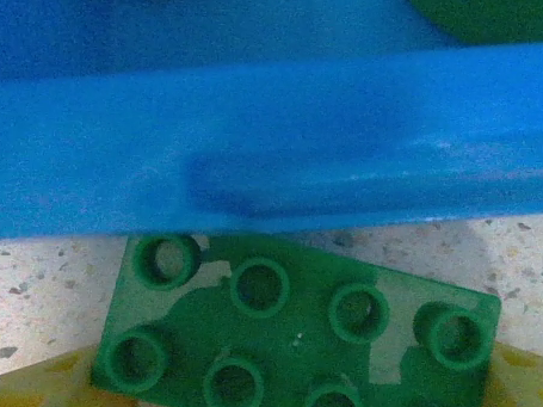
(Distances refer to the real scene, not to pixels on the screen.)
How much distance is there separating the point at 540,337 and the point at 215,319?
6.6 centimetres

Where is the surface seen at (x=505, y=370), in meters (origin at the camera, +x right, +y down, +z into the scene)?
(0.038, 0.027, 0.075)

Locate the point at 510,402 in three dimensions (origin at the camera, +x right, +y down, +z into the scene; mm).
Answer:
(36, 30, 70)

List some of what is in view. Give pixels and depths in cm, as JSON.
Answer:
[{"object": "flat green plate", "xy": [296, 362], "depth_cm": 8.2}]

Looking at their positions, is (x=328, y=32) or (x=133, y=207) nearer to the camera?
(x=133, y=207)

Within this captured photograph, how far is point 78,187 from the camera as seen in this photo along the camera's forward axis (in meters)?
0.043

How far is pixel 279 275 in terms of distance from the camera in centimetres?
7.8

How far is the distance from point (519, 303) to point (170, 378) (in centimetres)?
7.1

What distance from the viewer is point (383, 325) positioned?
77 millimetres

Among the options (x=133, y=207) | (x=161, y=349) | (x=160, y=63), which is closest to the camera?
(x=133, y=207)

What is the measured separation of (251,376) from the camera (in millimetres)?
79

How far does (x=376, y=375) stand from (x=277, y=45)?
0.067 m

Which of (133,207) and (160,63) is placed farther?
(160,63)

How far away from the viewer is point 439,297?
8.4 cm

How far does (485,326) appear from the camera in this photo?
0.079 meters

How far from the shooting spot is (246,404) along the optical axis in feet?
0.254

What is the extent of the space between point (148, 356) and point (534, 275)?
0.078 m

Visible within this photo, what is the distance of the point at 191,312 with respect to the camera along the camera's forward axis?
83mm
